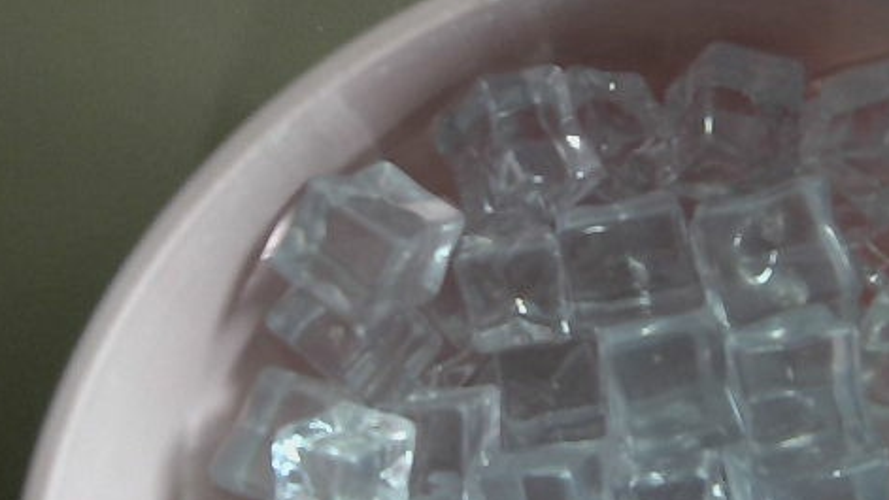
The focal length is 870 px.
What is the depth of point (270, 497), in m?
0.159
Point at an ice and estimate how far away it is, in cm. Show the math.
Position in the image: (340, 463)
Opposite edges: (272, 464), (407, 480)
Size in pixels = √((407 - 272)² + (480 - 464)²) = 136 px
Real size ≈ 2.4 cm
Distance = focal length · real size / size in pixels = 870 · 2.4 / 136 = 15.4 cm
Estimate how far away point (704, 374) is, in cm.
15.8
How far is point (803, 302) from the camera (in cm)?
16.0
